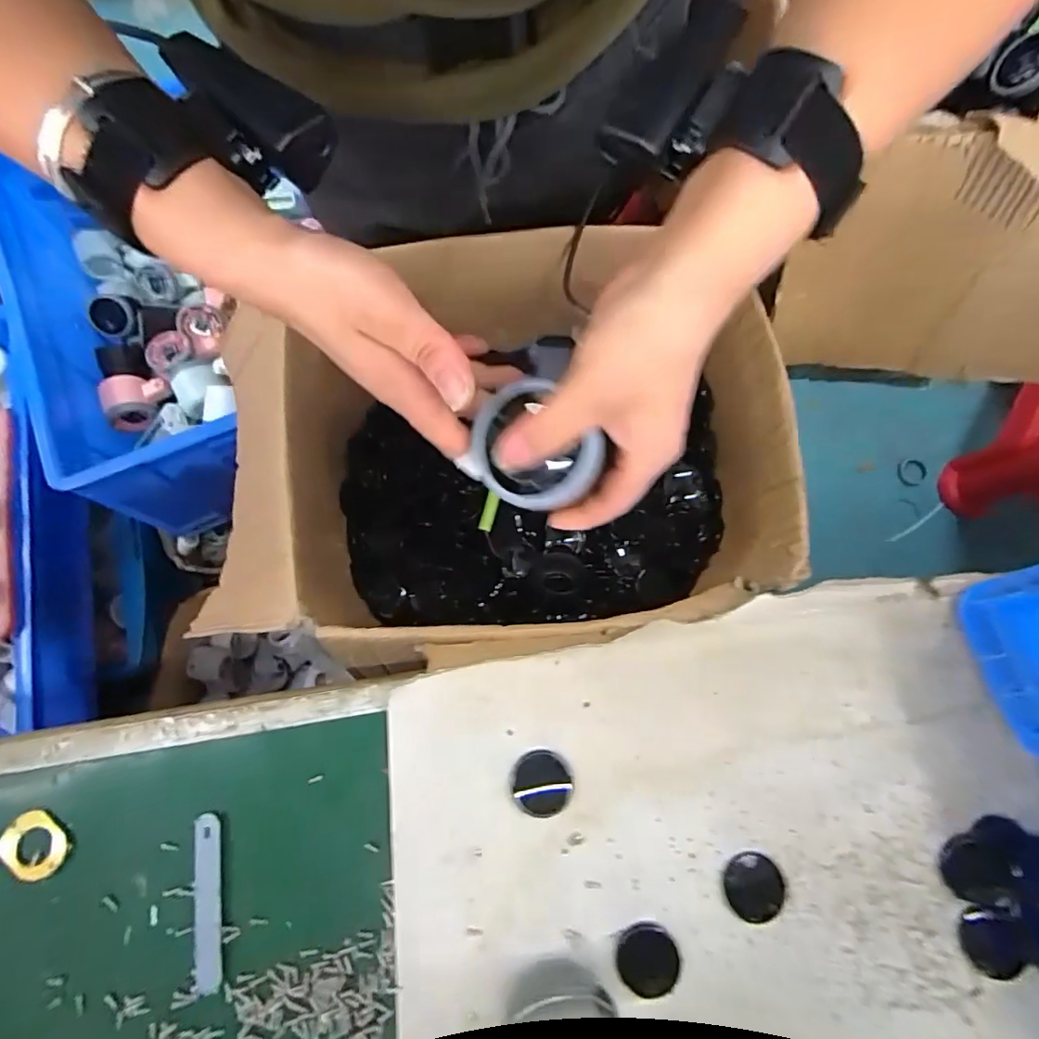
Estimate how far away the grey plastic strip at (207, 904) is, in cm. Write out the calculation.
Edges: (207, 812), (207, 995)
Physical size ≈ 11.1 cm
Apparent size = 995 − 812 = 183 px
Focal length ≈ 560 px
Distance from the camera = focal length × physical size / apparent size = 560 × 11.1 / 183 = 34.0 cm
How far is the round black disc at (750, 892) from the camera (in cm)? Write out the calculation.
Edges: (753, 851), (753, 924)
Physical size ≈ 4.5 cm
Apparent size = 924 − 851 = 73 px
Distance from the camera = focal length × physical size / apparent size = 560 × 4.5 / 73 = 34.5 cm
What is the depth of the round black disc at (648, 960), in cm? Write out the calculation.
Edges: (647, 922), (647, 999)
Physical size ≈ 4.6 cm
Apparent size = 999 − 922 = 77 px
Distance from the camera = focal length × physical size / apparent size = 560 × 4.6 / 77 = 33.5 cm
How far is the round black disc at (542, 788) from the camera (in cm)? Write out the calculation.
Edges: (542, 749), (542, 818)
Physical size ≈ 4.3 cm
Apparent size = 818 − 749 = 69 px
Distance from the camera = focal length × physical size / apparent size = 560 × 4.3 / 69 = 34.9 cm
